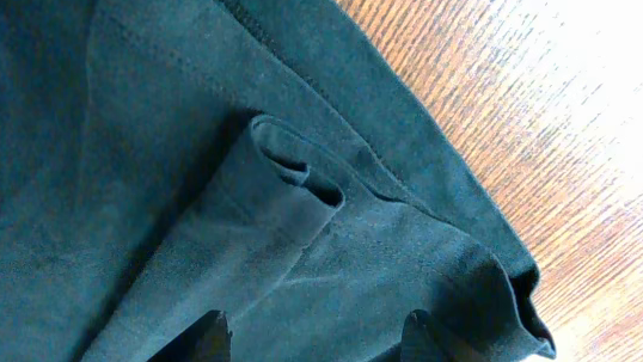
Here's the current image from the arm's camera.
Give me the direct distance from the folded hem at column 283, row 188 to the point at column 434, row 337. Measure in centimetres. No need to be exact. 7 centimetres
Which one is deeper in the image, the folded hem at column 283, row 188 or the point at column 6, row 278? the point at column 6, row 278
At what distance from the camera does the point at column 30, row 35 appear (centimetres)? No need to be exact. 12 centimetres
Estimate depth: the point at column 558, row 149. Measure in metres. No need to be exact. 0.13 metres
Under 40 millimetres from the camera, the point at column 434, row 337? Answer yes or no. no
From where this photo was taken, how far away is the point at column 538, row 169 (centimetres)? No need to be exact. 13 centimetres
